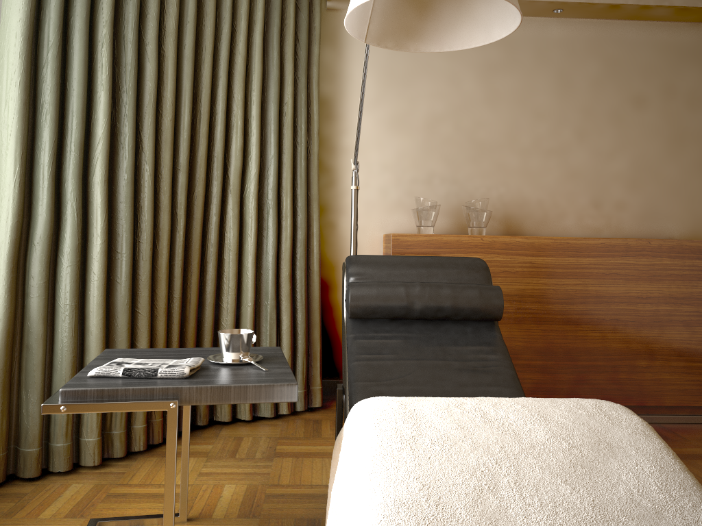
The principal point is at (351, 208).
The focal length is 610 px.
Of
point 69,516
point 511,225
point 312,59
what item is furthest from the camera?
point 511,225

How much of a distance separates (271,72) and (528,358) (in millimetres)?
1869

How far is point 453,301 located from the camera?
2.16 metres

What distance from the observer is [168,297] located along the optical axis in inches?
101

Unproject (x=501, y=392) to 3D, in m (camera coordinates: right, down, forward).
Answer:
(0.48, 0.59, 1.92)

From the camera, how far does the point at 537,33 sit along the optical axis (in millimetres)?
3476

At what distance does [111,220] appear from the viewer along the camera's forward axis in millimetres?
2343

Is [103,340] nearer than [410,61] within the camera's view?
Yes

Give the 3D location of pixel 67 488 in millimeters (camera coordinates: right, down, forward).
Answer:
(-954, 944, 2039)

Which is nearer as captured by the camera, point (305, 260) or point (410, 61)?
point (305, 260)

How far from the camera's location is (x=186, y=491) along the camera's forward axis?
1.81 metres

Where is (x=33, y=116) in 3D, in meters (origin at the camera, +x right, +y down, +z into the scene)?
(-1.14, -0.33, 2.18)

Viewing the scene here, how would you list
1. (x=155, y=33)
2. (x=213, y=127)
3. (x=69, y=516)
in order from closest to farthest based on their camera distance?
(x=69, y=516) → (x=155, y=33) → (x=213, y=127)

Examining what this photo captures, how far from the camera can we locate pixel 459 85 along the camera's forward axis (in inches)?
135

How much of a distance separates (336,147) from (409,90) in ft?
1.73

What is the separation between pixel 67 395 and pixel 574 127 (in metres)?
2.99

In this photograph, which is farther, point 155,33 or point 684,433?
point 684,433

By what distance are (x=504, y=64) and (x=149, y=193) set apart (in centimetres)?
211

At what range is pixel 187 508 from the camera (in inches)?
72.0

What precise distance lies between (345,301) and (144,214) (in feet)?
2.93

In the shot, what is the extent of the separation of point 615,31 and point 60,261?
3.14 m

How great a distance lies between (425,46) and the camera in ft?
5.83

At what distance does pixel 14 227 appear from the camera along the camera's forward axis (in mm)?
2067
